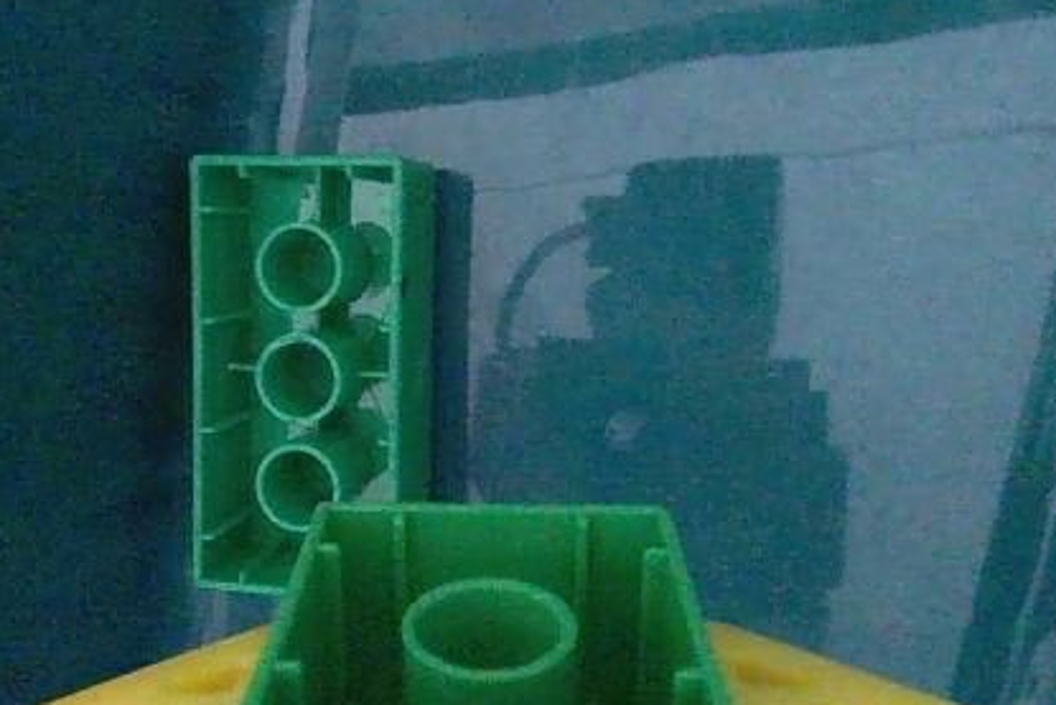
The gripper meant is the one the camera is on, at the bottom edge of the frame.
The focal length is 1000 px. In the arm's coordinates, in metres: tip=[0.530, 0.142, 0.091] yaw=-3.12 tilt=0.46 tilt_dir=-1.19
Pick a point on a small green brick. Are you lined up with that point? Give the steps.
Small green brick: at (484, 693)
Spot straight below the gripper: (487, 678)
Offset right in the picture: about 0.004 m
Offset up in the picture: about 0.007 m
Picture right, in the arm's axes = (cos(yaw), sin(yaw)) = (cos(-3.12), sin(-3.12)) = (-1.000, -0.022)
Picture up, in the arm's axes = (-sin(yaw), cos(yaw)) = (0.022, -1.000)
Move = offset right * picture right + offset up * picture up = 0.004 * (-1.000, -0.022) + 0.007 * (0.022, -1.000) = (-0.004, -0.007) m
New position = tip + move = (0.530, 0.142) + (-0.004, -0.007) = (0.526, 0.135) m
Distance to move = sqrt((-0.004)^2 + (-0.007)^2) = 0.008 m
Lined up (within 0.02 m)? 0.008 < 0.02, so yes
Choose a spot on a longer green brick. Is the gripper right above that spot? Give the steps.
Longer green brick: at (306, 375)
Spot straight below the gripper: (487, 678)
Offset right in the picture: about -0.036 m
Offset up in the picture: about 0.022 m
Picture right, in the arm's axes = (cos(yaw), sin(yaw)) = (cos(-3.12), sin(-3.12)) = (-1.000, -0.022)
Picture up, in the arm's axes = (-sin(yaw), cos(yaw)) = (0.022, -1.000)
Move = offset right * picture right + offset up * picture up = -0.036 * (-1.000, -0.022) + 0.022 * (0.022, -1.000) = (0.036, -0.021) m
New position = tip + move = (0.530, 0.142) + (0.036, -0.021) = (0.566, 0.121) m
Distance to move = sqrt(0.036^2 + (-0.021)^2) = 0.042 m
Lined up (within 0.02 m)? 0.042 >= 0.02, so no
